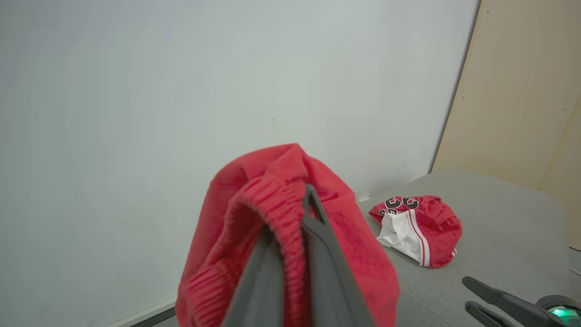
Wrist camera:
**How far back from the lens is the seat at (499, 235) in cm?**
56.4

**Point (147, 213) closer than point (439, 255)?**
no

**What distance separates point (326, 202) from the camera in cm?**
11.2

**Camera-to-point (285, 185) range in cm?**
8.7

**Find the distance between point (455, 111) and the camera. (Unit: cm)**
141.7

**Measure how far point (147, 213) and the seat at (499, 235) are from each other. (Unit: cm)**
91.1

